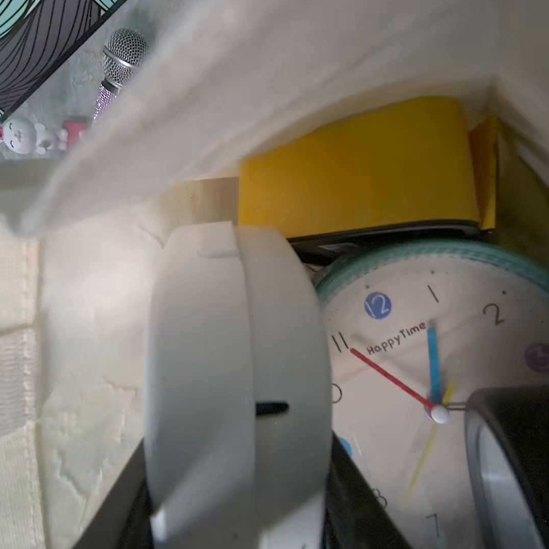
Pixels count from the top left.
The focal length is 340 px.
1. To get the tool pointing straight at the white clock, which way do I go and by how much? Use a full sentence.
To face the white clock head-on, the hand should translate 9.2 centimeters to the right and 1.5 centimeters up.
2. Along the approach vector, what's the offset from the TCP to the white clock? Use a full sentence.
Looking down the gripper's axis, the fingertips are behind the white clock by 3.0 centimeters.
